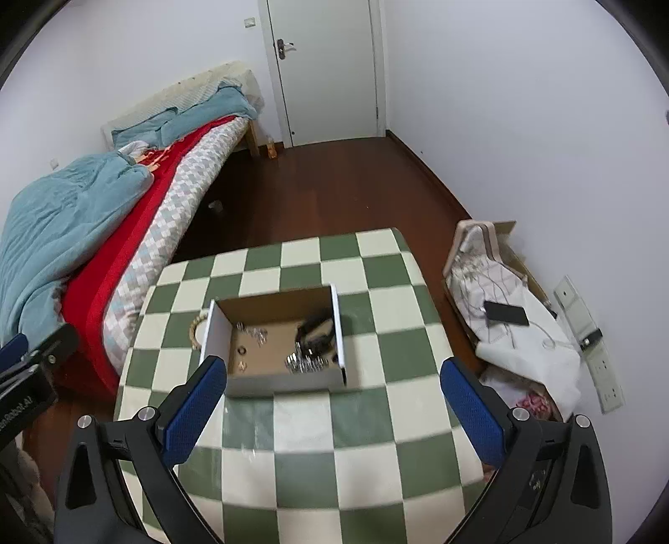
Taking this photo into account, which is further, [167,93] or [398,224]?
[167,93]

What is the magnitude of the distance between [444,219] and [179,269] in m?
1.227

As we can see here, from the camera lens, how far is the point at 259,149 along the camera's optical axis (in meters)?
2.038

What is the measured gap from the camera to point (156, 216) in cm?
65.2

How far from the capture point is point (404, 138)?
1.716 meters

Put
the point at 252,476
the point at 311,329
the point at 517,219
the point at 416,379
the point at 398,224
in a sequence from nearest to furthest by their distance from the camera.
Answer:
the point at 252,476, the point at 416,379, the point at 311,329, the point at 517,219, the point at 398,224

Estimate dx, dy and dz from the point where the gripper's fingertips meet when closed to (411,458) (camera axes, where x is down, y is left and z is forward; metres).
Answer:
(0.174, -0.094, 0.121)

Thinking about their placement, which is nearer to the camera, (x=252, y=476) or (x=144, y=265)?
(x=252, y=476)

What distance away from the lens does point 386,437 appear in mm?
273

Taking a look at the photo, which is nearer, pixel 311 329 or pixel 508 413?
pixel 508 413

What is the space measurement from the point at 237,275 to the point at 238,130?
1379 mm

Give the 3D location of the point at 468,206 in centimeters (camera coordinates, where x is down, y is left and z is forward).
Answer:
(-38.5, -66.8, 110.9)

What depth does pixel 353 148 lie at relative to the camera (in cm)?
192.6

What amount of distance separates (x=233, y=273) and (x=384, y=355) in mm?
320

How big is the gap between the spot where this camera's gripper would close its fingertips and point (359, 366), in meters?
0.227

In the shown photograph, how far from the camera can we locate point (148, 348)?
37.9 centimetres

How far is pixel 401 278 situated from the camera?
43.2 cm

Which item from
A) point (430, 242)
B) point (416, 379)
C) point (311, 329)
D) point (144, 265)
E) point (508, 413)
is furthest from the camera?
point (430, 242)

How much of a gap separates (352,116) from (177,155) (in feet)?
5.122

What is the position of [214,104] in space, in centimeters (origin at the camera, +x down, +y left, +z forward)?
(-133.6, 88.0, 141.8)

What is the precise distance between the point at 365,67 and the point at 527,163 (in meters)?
1.693

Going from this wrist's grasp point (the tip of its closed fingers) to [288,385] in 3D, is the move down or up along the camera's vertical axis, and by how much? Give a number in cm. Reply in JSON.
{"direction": "down", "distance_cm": 8.9}

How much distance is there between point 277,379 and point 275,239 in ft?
3.340

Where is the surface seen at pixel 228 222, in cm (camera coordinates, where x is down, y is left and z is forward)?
(-36.0, 60.2, 138.2)

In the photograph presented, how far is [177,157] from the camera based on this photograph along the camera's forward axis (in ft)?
3.105

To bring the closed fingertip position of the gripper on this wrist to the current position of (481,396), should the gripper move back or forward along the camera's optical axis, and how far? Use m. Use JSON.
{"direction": "back", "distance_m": 0.051}

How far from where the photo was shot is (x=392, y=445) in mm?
265
